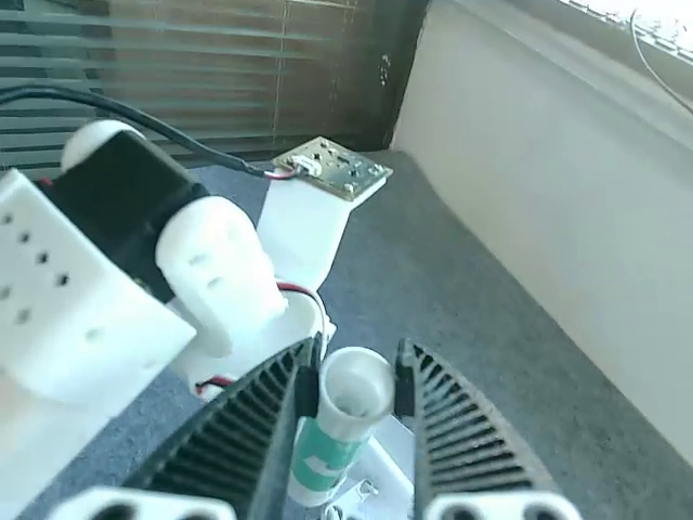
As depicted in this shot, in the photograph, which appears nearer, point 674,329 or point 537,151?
point 674,329

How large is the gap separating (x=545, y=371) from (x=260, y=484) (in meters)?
0.491

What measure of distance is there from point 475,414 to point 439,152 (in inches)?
24.87

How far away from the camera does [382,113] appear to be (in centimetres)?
79.7

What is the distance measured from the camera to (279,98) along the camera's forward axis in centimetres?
71.9

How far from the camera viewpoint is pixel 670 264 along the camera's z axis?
0.445 meters

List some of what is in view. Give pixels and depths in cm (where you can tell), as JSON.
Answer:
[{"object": "green label", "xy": [323, 450]}, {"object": "pale wall", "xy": [564, 184], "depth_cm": 52.5}]

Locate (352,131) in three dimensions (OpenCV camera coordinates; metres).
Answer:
(-0.012, -0.212, 0.803)

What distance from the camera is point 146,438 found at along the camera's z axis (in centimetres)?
38.7

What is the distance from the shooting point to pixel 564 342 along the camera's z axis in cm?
55.4

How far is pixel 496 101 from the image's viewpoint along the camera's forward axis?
58.4cm

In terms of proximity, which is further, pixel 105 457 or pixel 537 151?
pixel 537 151

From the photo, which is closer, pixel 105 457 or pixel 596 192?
pixel 105 457

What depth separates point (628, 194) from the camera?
0.465 meters

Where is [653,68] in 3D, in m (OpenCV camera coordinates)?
(0.231, -0.151, 0.384)

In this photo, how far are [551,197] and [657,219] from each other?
0.118m

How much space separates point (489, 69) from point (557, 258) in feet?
0.774

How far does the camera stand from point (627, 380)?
19.79 inches
